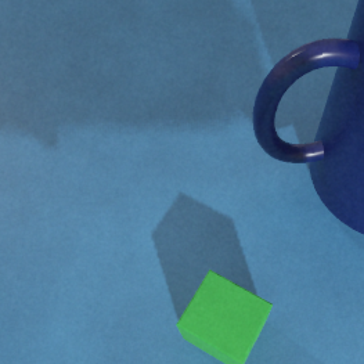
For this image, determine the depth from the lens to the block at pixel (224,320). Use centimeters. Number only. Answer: 16.8
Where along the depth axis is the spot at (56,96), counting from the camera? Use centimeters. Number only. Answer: 28.2
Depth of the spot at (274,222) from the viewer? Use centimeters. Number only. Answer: 22.5
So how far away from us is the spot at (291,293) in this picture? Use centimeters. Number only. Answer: 20.5
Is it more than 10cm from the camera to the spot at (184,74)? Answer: Yes.
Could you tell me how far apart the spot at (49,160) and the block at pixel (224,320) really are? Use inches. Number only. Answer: 5.7
